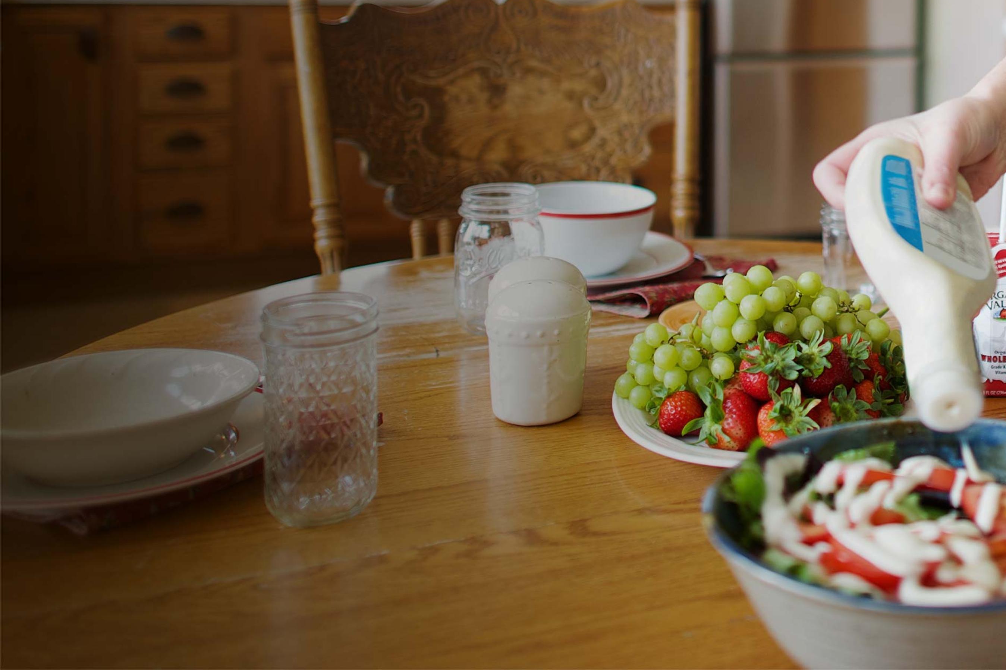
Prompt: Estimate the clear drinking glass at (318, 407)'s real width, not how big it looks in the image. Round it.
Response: Around 7 cm, I'd say.

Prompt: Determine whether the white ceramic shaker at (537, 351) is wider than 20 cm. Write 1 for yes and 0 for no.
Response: 0

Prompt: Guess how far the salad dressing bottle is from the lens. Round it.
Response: The salad dressing bottle sits about 93 cm away.

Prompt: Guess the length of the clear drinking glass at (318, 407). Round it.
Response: Around 14 cm, longest side.

